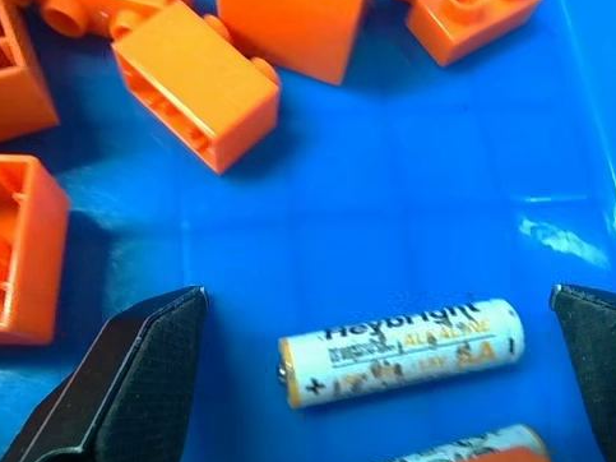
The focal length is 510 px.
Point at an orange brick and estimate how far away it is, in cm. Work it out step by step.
Location: (217, 97)
Endpoints: (142, 24), (262, 137)
Size in the image = sqrt((262 - 142)^2 + (137 - 24)^2) = 165 px
True size: about 3.3 cm
Depth = focal length * true size / size in the image = 510 * 3.3 / 165 = 10.2 cm
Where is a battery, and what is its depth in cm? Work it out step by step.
Location: (329, 365)
Endpoints: (280, 375), (521, 324)
Size in the image = sqrt((521 - 280)^2 + (375 - 324)^2) = 246 px
True size: about 4.9 cm
Depth = focal length * true size / size in the image = 510 * 4.9 / 246 = 10.2 cm
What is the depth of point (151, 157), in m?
0.11
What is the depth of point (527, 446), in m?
0.09
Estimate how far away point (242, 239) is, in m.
0.11
